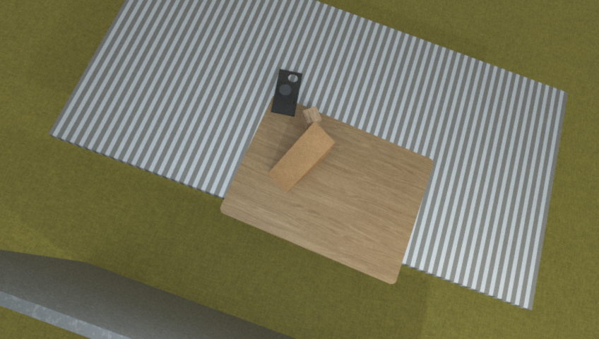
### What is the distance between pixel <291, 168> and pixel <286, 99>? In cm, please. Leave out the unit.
23.3

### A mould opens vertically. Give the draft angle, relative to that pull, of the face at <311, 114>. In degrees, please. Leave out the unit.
90

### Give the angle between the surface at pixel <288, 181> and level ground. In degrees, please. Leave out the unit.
39

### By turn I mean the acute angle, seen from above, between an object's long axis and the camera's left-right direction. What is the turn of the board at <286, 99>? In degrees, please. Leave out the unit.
80

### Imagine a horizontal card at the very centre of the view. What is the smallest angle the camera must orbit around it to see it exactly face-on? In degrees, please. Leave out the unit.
17

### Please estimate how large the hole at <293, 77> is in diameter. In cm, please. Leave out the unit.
3.2

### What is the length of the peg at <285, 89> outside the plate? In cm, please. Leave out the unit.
3.1

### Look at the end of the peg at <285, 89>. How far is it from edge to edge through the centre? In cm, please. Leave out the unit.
3.7

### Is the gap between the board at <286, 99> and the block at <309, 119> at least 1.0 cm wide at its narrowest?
yes

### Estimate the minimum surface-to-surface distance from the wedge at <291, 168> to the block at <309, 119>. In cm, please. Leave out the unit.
3.0

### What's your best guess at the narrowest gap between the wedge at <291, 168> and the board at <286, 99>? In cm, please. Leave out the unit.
8.2

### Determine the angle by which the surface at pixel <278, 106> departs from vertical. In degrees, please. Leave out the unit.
90

